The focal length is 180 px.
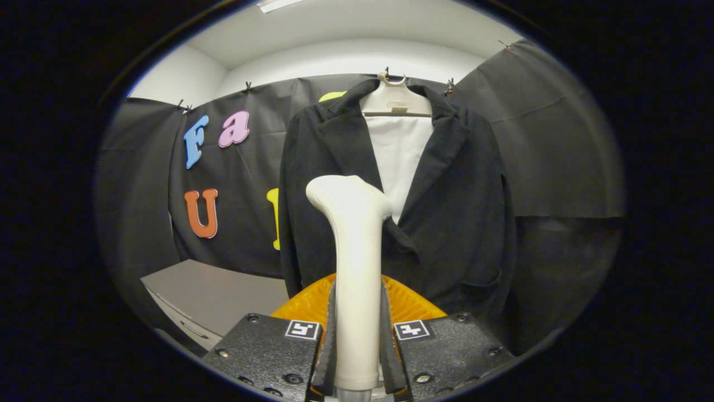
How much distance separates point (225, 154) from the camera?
0.675m

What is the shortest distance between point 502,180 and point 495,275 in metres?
0.208

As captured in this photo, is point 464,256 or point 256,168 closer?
point 464,256

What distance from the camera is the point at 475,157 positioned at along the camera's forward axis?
26.0 centimetres

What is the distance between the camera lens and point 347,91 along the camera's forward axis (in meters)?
0.283

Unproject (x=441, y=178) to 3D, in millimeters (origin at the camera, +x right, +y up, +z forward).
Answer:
(123, 44, 257)

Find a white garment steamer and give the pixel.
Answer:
(355, 262)

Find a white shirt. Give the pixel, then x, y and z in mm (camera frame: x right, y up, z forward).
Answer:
(399, 157), at (59, 84, 271)

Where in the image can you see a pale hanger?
[396,100]

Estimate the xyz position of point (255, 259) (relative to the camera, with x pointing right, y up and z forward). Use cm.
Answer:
(-52.1, -31.1, 72.6)

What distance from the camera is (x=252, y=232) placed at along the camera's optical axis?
0.721 metres

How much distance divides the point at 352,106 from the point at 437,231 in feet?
0.910

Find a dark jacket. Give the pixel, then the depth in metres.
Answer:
[457, 217], 0.256 metres

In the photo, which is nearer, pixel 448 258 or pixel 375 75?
pixel 448 258

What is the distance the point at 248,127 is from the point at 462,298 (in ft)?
3.532

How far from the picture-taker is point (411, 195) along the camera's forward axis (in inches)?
10.07

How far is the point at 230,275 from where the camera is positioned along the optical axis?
41.1cm

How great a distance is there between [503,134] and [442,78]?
77.7 centimetres

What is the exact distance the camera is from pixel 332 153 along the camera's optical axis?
0.256 m

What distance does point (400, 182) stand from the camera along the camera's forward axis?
0.268 metres

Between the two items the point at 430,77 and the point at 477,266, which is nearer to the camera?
the point at 477,266
